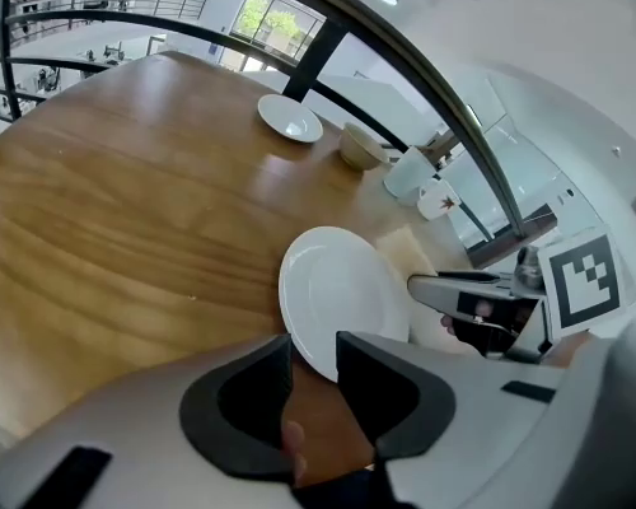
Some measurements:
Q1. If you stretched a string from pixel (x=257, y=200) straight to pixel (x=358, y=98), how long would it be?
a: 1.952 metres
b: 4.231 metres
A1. a

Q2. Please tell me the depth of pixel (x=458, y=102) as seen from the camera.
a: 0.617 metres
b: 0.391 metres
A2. b

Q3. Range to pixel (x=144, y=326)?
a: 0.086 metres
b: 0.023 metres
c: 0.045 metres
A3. a

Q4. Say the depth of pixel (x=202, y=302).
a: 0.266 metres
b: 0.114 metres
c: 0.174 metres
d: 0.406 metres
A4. b

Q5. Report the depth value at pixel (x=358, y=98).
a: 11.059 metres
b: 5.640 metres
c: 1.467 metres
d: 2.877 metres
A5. c

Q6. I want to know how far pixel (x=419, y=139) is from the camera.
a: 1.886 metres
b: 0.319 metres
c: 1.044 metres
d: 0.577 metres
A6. a

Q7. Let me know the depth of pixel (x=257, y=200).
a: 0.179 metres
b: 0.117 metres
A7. a

